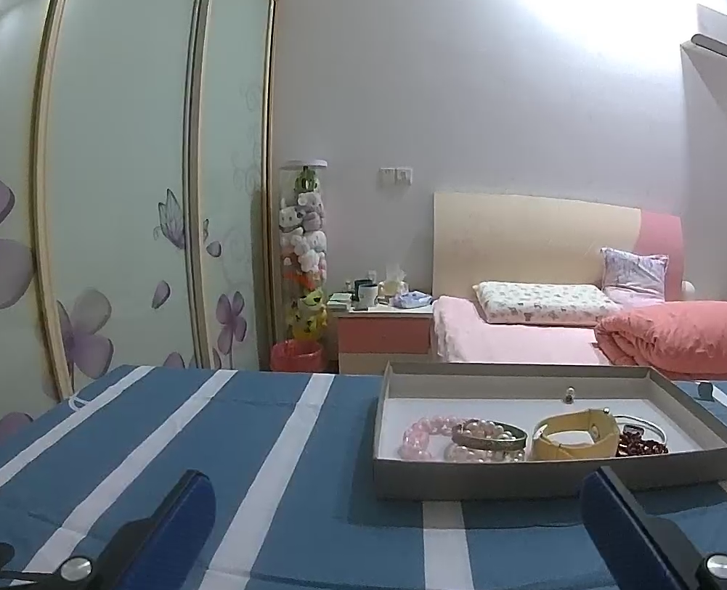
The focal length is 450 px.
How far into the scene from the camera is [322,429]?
409 mm

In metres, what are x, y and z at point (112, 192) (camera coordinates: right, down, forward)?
(-0.696, -0.301, 1.078)

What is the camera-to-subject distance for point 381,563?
0.231m

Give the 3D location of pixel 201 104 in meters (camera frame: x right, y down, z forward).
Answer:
(-0.602, -0.714, 1.472)

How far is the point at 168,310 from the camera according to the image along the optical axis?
55.90 inches

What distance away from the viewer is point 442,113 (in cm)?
223.3

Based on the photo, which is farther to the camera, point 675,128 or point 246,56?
point 675,128

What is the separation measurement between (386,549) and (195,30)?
1780mm

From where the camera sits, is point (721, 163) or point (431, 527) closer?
point (431, 527)

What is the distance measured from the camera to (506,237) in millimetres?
2240

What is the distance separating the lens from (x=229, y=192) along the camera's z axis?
188.7cm

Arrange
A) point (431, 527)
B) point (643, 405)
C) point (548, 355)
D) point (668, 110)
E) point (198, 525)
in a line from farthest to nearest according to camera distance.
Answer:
point (668, 110) → point (548, 355) → point (643, 405) → point (431, 527) → point (198, 525)

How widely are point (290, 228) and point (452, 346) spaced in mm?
1044

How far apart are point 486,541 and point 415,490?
0.065m

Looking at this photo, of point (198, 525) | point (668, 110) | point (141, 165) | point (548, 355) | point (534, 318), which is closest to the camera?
point (198, 525)

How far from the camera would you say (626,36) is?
2016 millimetres

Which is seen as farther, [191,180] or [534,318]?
[534,318]

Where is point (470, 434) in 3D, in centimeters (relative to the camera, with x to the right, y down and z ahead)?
(9.1, 11.8, 35.8)

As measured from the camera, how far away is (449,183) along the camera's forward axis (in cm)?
229.0

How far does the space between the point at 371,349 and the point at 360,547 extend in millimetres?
1871

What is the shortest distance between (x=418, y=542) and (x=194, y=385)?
36.5 centimetres

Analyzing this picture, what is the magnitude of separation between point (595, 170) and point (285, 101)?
174.8 centimetres

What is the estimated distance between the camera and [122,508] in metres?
0.272
